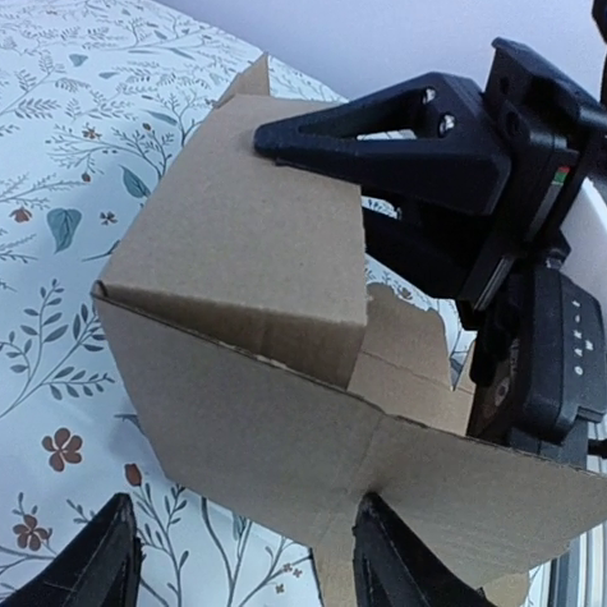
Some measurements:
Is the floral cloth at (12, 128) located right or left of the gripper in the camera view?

left

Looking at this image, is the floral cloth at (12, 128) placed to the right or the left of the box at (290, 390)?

left

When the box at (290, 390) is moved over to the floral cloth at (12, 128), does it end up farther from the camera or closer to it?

farther

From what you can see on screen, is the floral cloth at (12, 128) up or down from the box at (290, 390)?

up

